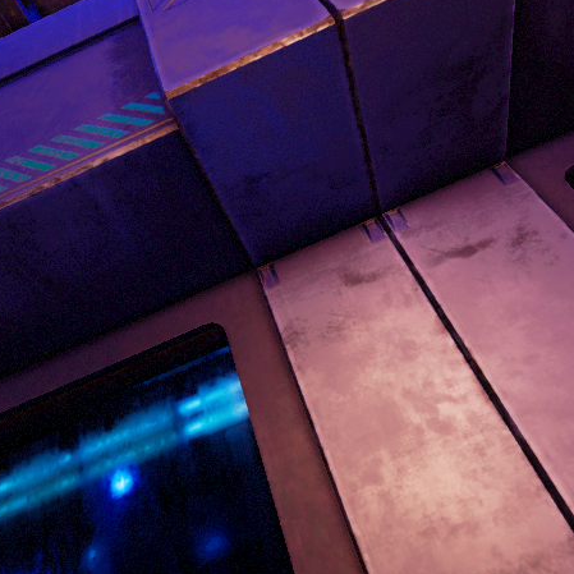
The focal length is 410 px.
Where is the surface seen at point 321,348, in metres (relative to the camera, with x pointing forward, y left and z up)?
(1.14, -0.10, -0.17)

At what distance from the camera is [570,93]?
1.34 meters

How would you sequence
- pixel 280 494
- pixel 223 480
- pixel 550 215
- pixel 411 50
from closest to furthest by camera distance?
pixel 411 50 → pixel 280 494 → pixel 550 215 → pixel 223 480

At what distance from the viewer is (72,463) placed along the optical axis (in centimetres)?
148

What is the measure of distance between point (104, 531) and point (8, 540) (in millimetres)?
369

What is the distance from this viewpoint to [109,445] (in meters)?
1.47

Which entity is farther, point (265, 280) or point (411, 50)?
point (265, 280)

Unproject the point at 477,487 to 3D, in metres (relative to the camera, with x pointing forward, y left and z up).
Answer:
(0.90, -0.42, -0.44)

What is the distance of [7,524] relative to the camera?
1.42m

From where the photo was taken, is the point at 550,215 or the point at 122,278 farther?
the point at 122,278

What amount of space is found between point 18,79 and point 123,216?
73cm

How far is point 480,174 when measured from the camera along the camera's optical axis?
4.25 ft

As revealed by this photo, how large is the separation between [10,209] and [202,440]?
0.92 metres

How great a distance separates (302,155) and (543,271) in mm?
720

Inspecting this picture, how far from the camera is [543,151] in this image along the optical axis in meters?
1.42

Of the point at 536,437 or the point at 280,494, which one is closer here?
the point at 536,437

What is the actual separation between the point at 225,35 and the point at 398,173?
1.96 feet

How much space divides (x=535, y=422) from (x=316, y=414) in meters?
0.51

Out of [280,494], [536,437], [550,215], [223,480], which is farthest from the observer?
[223,480]

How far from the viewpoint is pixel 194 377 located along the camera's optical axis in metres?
1.52

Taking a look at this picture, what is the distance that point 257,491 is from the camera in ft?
4.20

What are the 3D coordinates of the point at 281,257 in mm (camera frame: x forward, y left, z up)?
(1324, 17, 94)

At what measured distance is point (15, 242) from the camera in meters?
1.20
